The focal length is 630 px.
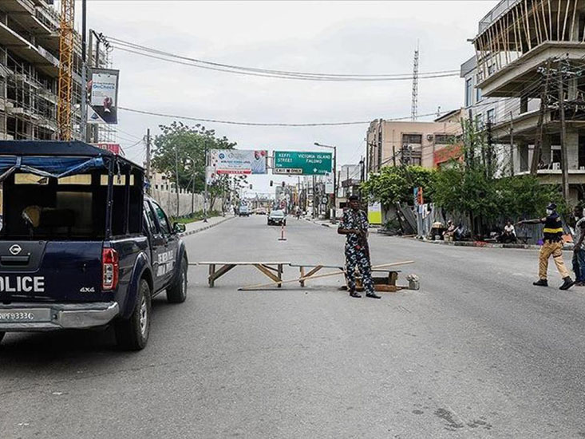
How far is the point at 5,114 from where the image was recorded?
140ft

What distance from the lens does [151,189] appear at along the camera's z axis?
44.7 meters

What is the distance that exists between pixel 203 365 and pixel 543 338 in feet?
14.4

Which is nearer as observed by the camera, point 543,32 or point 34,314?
point 34,314

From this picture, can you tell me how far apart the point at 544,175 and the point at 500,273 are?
75.3ft

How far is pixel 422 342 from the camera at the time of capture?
7.67m

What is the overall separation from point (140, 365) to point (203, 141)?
69416 mm

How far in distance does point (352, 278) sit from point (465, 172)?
21.1 metres

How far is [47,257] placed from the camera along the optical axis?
19.9 ft

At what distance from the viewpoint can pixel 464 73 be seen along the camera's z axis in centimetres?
5670

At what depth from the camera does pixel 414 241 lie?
110 feet

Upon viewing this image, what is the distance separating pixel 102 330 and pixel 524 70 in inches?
1418

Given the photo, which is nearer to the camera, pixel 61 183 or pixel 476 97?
pixel 61 183

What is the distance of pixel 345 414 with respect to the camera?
16.3 feet

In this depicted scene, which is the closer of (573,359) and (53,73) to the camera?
(573,359)

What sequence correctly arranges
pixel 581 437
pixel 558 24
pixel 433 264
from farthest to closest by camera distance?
1. pixel 558 24
2. pixel 433 264
3. pixel 581 437

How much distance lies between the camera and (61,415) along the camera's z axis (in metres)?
4.98

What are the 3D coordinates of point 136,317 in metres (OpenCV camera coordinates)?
(-1.69, 1.06, 6.86)

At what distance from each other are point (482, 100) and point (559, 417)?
48962 millimetres

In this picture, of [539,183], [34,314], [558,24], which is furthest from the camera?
[558,24]

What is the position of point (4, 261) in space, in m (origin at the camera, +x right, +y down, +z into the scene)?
(-2.75, 0.40, 6.07)

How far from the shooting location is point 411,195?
133ft

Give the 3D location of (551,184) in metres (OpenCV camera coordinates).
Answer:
(13.45, -1.80, 32.57)
